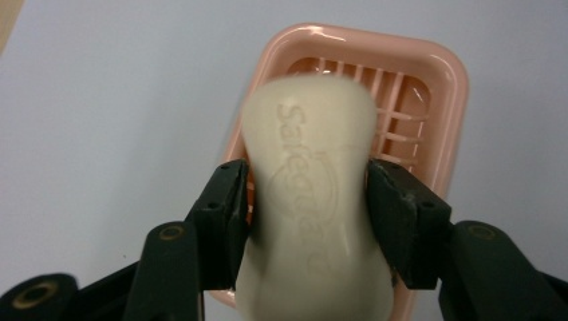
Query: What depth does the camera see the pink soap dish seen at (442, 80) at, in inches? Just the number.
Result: 4
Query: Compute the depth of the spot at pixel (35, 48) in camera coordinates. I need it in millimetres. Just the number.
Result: 216
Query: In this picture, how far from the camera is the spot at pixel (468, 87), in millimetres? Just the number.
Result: 106
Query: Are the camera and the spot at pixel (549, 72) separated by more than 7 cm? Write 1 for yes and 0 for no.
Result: 1
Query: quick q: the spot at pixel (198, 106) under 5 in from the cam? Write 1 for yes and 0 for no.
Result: 0
